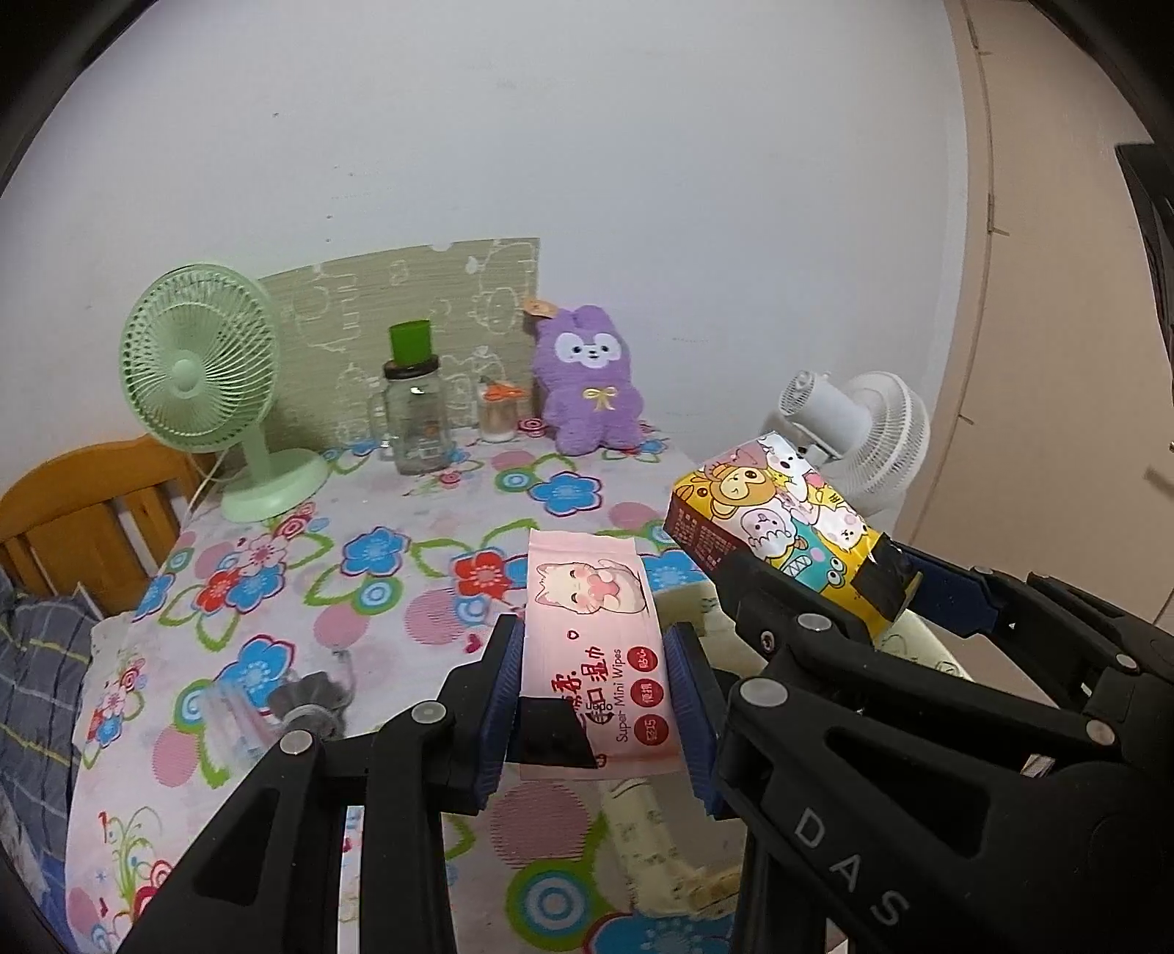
Q: Suppose a radar at the camera lens pinged once. Would the echo off the pink wipes pack at (593, 650) arrive before the echo off the purple plush?
A: yes
B: no
A: A
Q: A laser rangefinder at the camera fires one pulse that strikes both the purple plush and the pink wipes pack at (593, 650). Does the reflection off the purple plush come back later?
A: no
B: yes
A: B
Q: If the photo were rotated 90 degrees clockwise, which would be further left: the pink wipes pack at (593, 650) or the cartoon-printed tissue pack at (760, 498)?
A: the cartoon-printed tissue pack
B: the pink wipes pack
A: B
